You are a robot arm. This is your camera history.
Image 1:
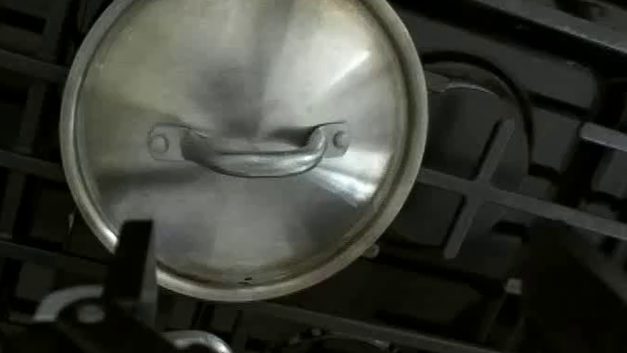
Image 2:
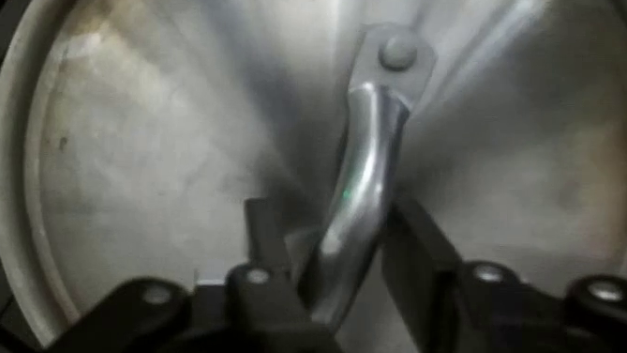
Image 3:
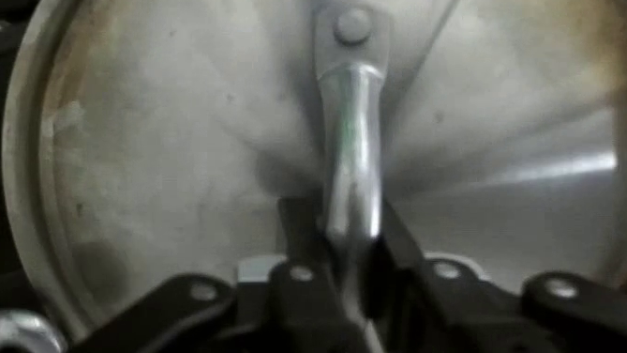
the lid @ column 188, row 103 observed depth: 18 cm
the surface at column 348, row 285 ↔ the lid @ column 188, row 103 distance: 6 cm
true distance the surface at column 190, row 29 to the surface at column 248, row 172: 4 cm
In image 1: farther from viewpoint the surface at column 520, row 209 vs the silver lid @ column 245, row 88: The surface at column 520, row 209
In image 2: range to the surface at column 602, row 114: 19 cm
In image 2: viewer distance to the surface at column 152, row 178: 19 cm
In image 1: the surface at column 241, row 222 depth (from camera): 38 cm
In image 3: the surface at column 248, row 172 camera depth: 18 cm
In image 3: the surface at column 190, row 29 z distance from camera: 17 cm
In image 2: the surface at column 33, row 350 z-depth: 23 cm
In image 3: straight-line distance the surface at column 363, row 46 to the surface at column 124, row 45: 6 cm
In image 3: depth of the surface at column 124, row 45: 18 cm
